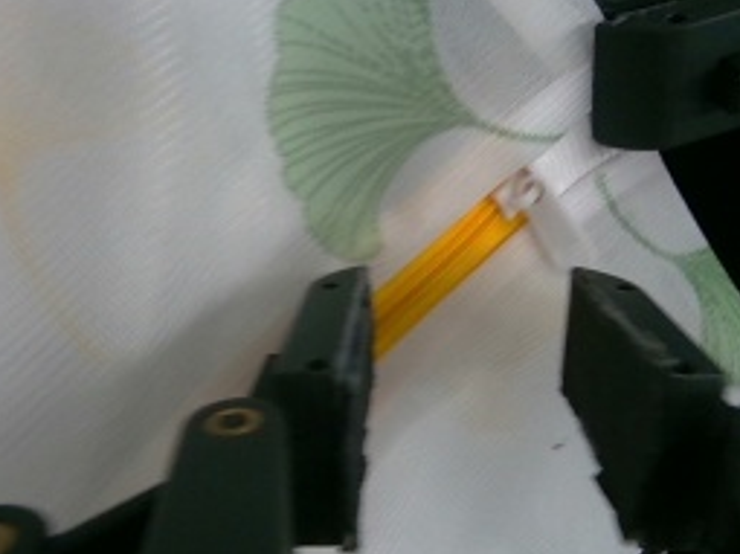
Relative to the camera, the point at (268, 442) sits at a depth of 0.065 m.
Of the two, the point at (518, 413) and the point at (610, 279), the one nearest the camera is the point at (610, 279).
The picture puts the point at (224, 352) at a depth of 0.092 m.
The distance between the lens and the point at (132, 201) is 0.087 m.
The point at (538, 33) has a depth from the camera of 0.108 m.
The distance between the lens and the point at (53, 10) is 0.083 m.
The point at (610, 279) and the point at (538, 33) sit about 0.046 m from each other.
